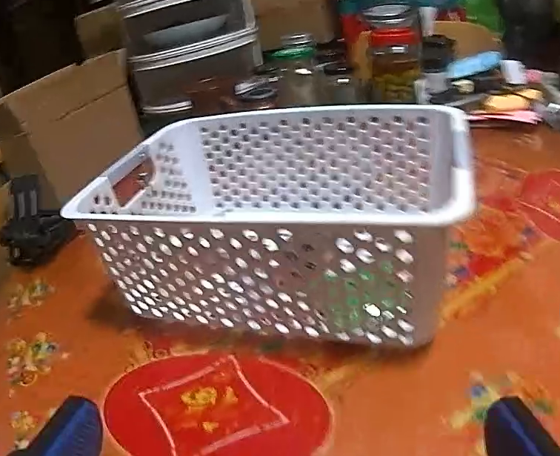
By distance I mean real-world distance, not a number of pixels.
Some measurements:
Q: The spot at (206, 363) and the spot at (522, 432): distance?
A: approximately 290 mm
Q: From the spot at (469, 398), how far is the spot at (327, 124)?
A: approximately 282 mm
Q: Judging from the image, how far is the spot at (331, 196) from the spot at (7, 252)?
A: approximately 468 mm
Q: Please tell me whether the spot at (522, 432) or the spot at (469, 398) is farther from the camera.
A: the spot at (469, 398)
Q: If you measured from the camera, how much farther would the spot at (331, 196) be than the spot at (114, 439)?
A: approximately 178 mm
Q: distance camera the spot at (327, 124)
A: approximately 436 mm
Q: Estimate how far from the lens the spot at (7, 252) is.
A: approximately 580 mm
